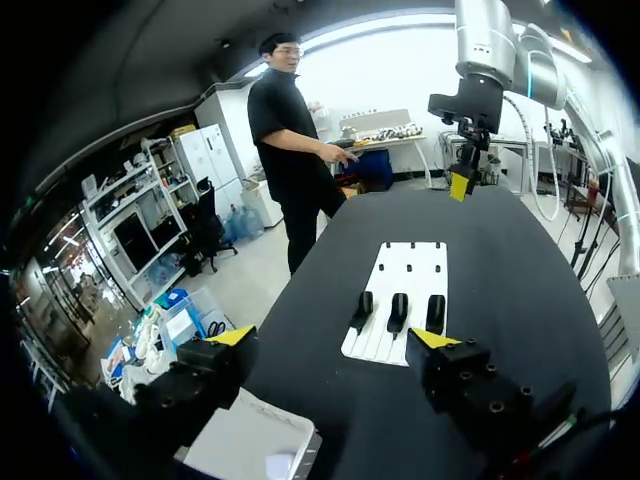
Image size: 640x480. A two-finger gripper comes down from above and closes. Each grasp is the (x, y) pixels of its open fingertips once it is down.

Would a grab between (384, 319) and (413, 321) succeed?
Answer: Yes

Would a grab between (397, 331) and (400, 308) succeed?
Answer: No

